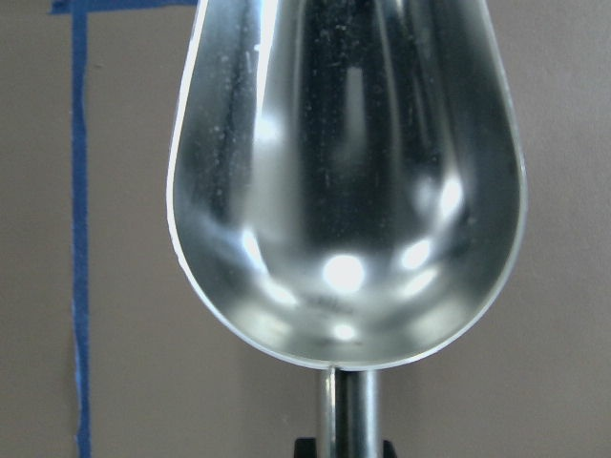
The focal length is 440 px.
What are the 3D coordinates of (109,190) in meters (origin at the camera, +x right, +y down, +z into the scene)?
(-0.117, -0.022, 0.262)

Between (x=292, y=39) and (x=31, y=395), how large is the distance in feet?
0.842

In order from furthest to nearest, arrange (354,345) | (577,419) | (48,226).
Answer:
(48,226)
(577,419)
(354,345)

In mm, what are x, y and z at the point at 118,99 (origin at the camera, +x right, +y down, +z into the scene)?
(-111, -76, 262)

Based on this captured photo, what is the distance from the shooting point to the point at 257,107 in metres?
0.163

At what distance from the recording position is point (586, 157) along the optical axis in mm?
240

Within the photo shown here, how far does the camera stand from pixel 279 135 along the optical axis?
0.165 metres

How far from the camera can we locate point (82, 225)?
26.4 cm

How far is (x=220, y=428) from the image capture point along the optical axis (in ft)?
0.840

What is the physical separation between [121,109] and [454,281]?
0.702 feet

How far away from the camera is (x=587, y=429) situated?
0.785 ft

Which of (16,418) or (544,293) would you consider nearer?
(544,293)

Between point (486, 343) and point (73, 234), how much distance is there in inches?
9.71

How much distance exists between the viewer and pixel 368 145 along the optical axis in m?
0.166

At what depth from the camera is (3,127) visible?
0.268 meters

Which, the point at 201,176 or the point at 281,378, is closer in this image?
the point at 201,176

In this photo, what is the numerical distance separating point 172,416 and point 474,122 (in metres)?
0.226

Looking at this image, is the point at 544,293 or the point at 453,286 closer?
the point at 453,286

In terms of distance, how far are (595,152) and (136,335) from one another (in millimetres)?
279

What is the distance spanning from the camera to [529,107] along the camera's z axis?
0.796 ft

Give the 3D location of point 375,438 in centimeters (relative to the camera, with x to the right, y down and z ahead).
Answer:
(2.0, 6.3, 13.1)

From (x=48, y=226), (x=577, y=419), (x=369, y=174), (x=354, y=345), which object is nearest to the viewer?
(x=354, y=345)

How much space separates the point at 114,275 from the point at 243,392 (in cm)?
10.3
